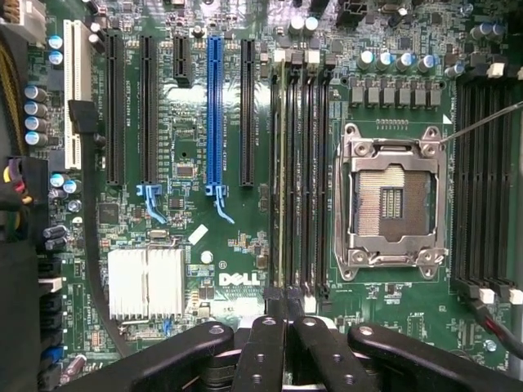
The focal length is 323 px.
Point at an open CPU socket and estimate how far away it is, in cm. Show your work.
Location: (392, 200)
Endpoints: (389, 138), (390, 266)
Size in pixels = √((390 - 389)² + (266 - 138)²) = 128 px
True size ≈ 8.3 cm
Distance from the camera = focal length × true size / size in pixels = 323 × 8.3 / 128 = 20.9 cm
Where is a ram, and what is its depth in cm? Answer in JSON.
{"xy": [281, 163], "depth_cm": 20.4}
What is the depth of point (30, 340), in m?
0.171
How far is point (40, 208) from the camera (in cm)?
18.9
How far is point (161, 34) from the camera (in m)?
0.200
